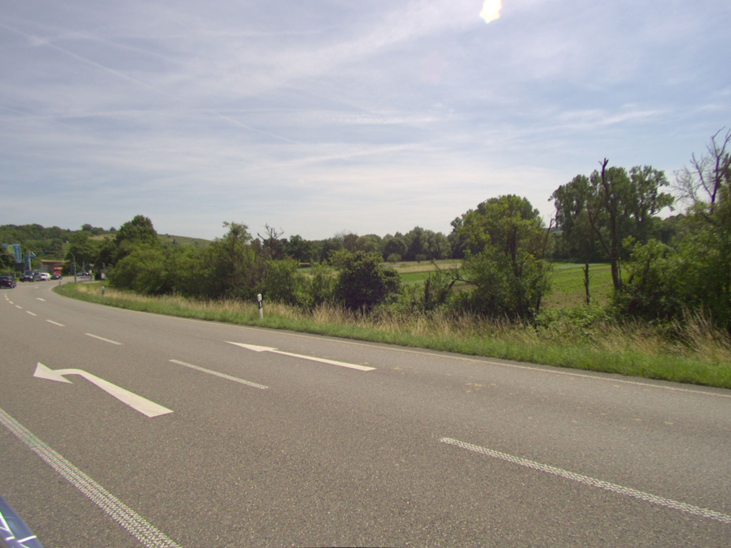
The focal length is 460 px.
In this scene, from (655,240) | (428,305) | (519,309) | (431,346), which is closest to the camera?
(431,346)

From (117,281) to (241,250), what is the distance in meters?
52.5

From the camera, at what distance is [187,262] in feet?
113

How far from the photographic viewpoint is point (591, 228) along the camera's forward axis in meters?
16.8

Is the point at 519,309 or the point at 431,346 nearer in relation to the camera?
the point at 431,346

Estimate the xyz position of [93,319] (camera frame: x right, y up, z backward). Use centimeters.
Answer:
(-1067, -173, -1758)

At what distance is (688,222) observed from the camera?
14.8 metres

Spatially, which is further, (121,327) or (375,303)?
(375,303)

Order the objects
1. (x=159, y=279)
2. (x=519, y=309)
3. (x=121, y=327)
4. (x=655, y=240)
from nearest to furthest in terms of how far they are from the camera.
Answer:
1. (x=655, y=240)
2. (x=121, y=327)
3. (x=519, y=309)
4. (x=159, y=279)

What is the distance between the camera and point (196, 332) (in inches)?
505

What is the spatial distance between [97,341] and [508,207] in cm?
1306

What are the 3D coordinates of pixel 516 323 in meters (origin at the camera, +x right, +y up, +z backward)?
(5.20, -1.65, -15.95)

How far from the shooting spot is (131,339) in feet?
37.2

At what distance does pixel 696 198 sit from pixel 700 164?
4.18 metres

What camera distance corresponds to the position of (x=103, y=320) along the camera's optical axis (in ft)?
56.5

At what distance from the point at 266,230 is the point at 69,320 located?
51.5ft

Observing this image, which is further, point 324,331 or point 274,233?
point 274,233

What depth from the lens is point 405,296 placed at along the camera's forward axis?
798 inches

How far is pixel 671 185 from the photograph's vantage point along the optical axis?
14.9 m

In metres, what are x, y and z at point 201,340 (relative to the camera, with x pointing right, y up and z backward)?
(-3.97, -1.57, -10.89)

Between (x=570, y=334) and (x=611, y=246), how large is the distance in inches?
156

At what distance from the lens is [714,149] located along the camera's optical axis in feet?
46.2

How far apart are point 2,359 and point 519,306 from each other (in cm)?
1441
